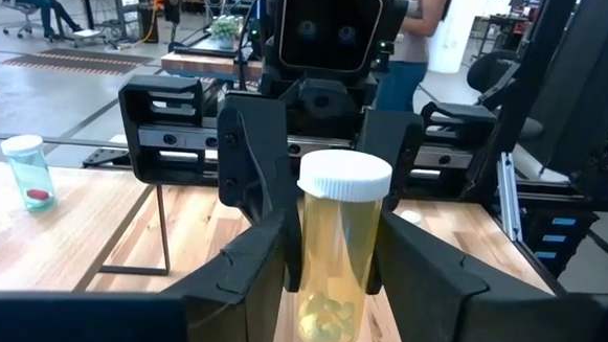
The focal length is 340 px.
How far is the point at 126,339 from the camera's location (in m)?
0.04

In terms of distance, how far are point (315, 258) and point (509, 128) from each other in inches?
22.82

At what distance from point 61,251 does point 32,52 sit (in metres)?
5.24

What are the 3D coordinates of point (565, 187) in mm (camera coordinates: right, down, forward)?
(532, 34, 680)

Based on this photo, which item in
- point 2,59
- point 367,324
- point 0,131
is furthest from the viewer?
point 2,59

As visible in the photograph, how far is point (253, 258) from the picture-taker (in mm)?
71

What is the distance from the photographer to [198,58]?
1534 mm

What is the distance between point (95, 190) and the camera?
12.78 inches

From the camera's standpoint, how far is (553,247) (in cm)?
67.3

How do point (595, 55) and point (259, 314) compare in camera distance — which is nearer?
point (259, 314)

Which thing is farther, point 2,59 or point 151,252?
point 2,59

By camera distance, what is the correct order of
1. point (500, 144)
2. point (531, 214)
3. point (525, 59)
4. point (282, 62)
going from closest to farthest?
point (282, 62) < point (525, 59) < point (500, 144) < point (531, 214)

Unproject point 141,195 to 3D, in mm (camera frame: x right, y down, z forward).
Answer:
(-157, 23, 328)

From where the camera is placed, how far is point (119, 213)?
29.9 centimetres

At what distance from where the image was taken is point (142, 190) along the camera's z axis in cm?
33.3

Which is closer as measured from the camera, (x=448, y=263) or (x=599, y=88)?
(x=448, y=263)

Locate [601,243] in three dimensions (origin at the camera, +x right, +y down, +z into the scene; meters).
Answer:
(1.726, 0.420, 1.944)

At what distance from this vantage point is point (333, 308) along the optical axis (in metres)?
0.11

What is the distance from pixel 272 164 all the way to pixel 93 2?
243.29 inches

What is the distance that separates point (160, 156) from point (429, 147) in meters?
0.14

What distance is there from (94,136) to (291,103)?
2812mm

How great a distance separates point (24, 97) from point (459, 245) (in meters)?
3.80

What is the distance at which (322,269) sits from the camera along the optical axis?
0.339 ft
